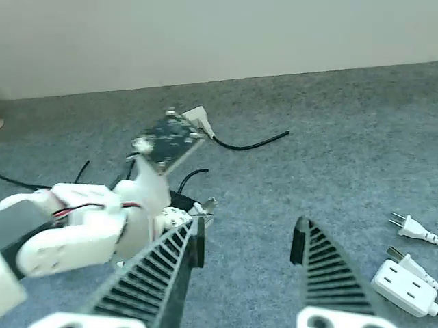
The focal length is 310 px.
Okay, the white outlet socket @ x=403, y=284 versus the point at x=149, y=184: which one's closer to the camera?
point at x=149, y=184
Compare the point at x=348, y=224 with the point at x=291, y=160: which one is closer to the camera?
point at x=348, y=224
What's the depth of the point at x=223, y=146 in this frame (centimetres)? Number only.
45.6
nearer the camera? the point at x=114, y=84 or the point at x=171, y=174
point at x=171, y=174
